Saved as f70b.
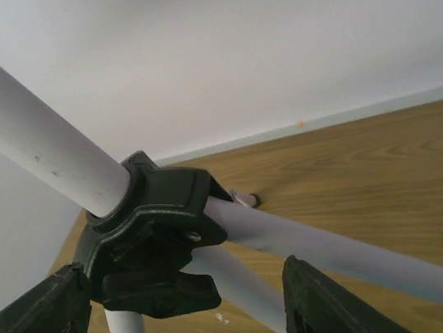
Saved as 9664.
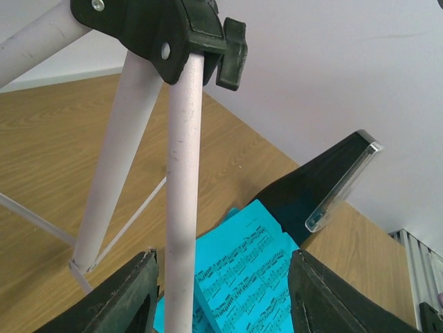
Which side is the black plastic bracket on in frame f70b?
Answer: left
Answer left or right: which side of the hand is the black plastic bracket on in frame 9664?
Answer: left
